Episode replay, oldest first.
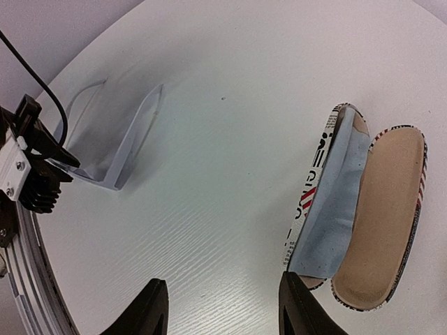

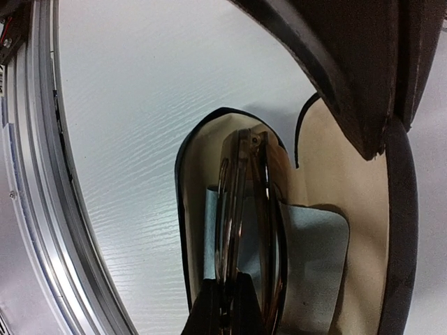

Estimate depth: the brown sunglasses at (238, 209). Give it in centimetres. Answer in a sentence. It's about 10.2 cm away.
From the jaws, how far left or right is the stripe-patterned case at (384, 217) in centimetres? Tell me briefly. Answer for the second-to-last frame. Close to 13.5 cm right.
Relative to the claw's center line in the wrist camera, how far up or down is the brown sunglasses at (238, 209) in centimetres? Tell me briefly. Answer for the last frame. Roughly 2.7 cm up.
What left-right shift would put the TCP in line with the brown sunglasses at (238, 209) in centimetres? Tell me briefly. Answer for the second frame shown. 0.9 cm right, approximately.
